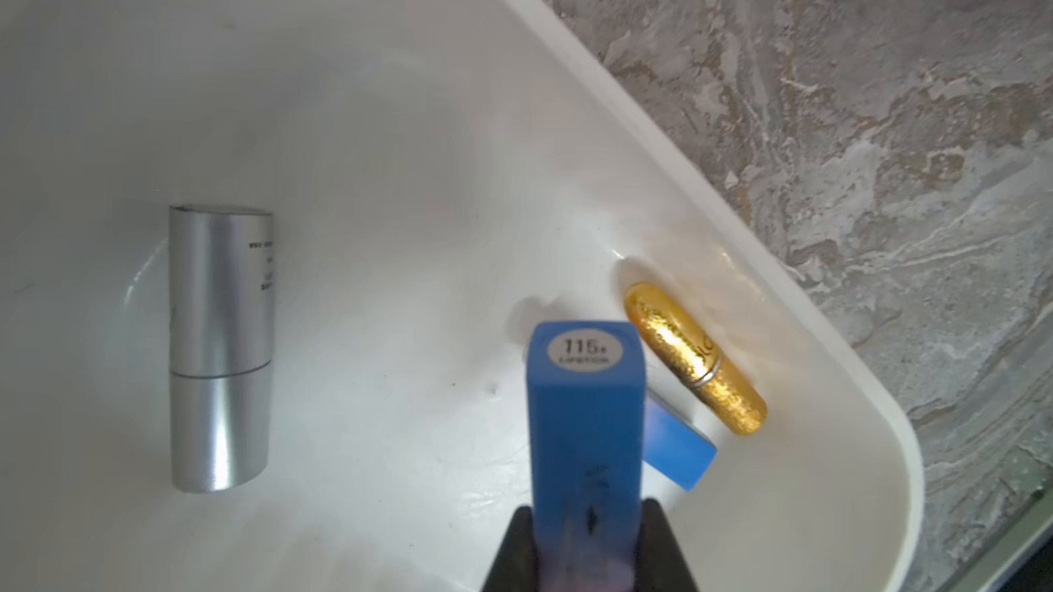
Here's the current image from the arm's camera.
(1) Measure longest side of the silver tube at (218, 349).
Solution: 8.1 cm.
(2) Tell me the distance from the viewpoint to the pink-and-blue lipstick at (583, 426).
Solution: 6.9 cm.
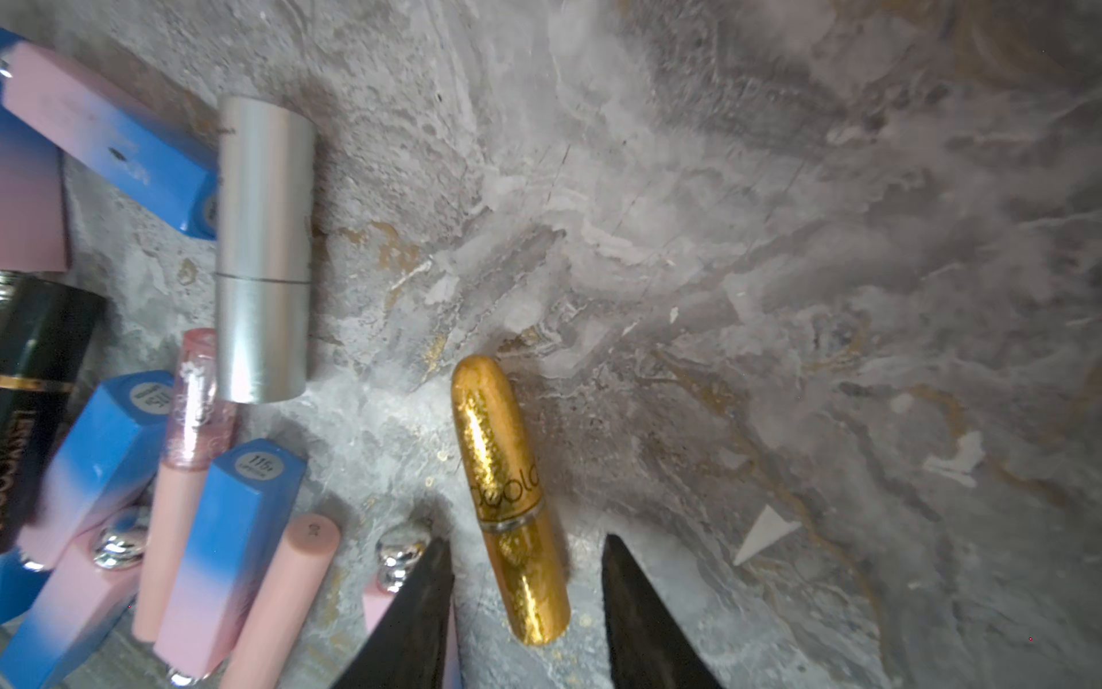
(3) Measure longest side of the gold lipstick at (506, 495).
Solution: 7.3 cm.
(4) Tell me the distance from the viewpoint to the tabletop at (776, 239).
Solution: 9.6 cm.
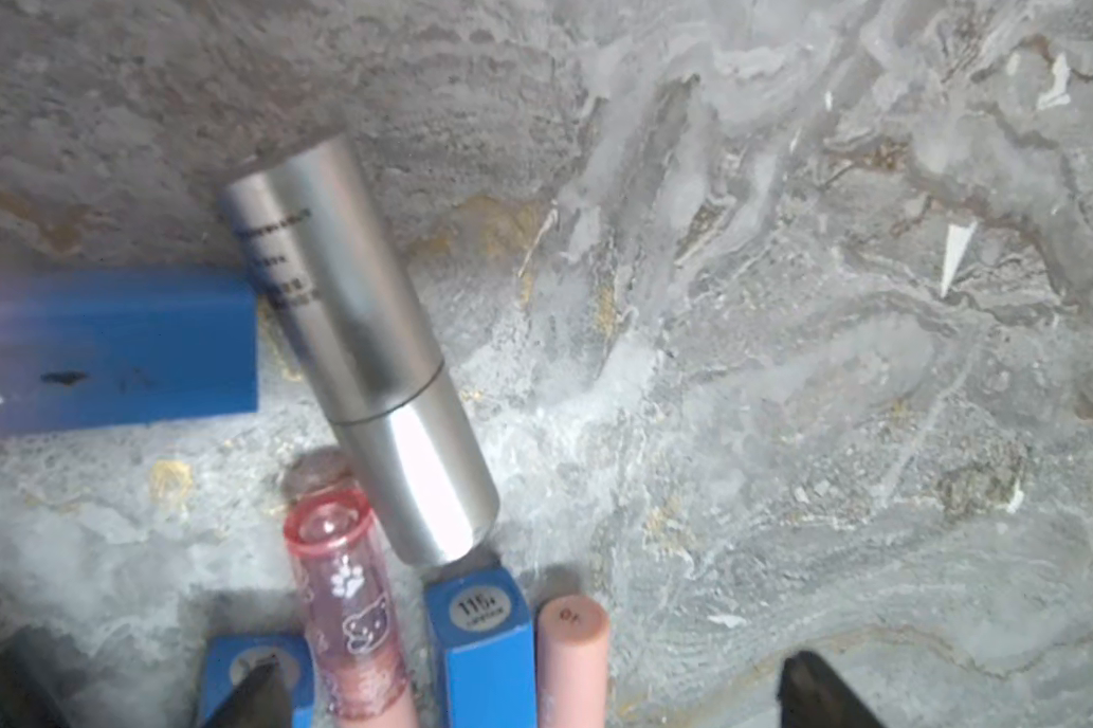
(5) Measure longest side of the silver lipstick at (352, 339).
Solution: 7.4 cm.
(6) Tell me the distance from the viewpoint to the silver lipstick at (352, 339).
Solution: 11.6 cm.
